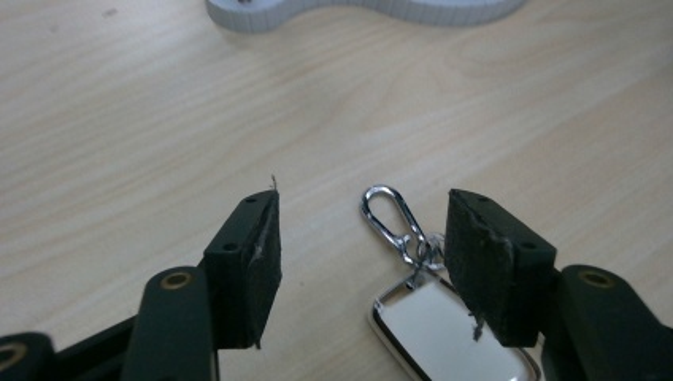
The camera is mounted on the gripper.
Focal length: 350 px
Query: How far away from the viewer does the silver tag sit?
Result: 5.5 inches
